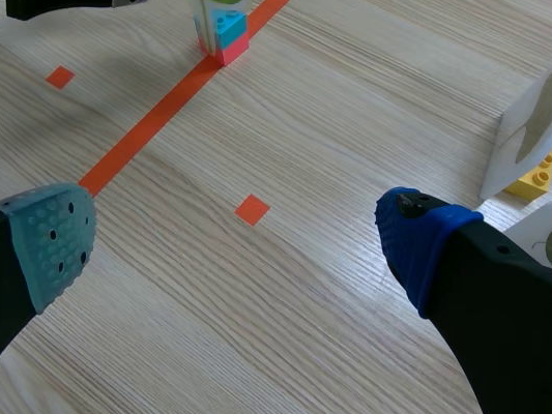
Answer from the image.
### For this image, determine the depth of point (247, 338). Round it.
11 in

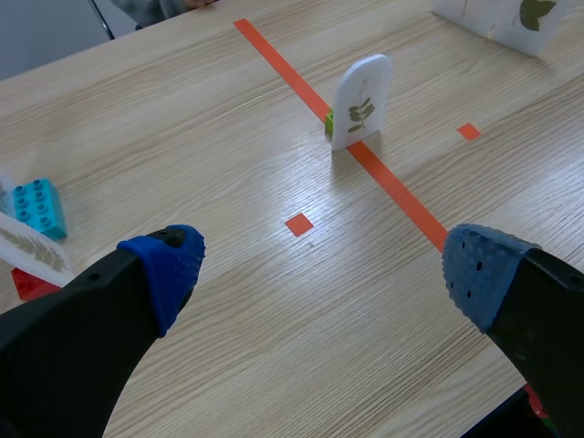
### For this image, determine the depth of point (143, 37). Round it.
19 in

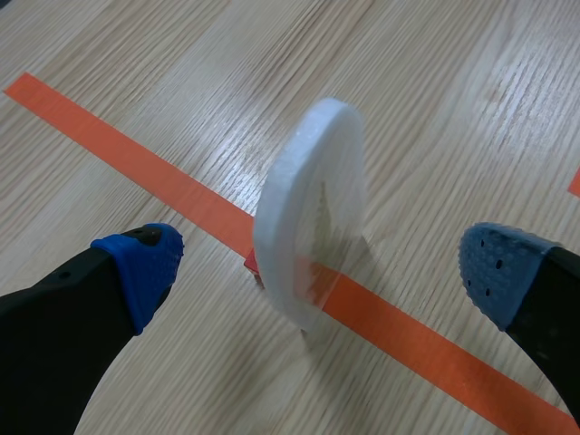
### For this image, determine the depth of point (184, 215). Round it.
8 in

